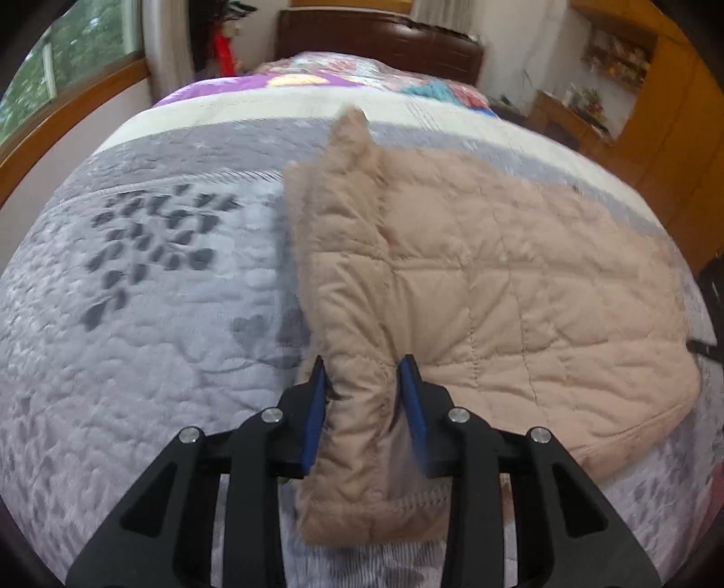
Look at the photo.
* **relative depth the surface at x=253, y=111 wrt the surface at x=436, y=230:** 177 millimetres
* **estimated depth of the surface at x=343, y=167:** 162 millimetres
* **the surface at x=253, y=111 / the surface at x=401, y=81 distance:** 1641 millimetres
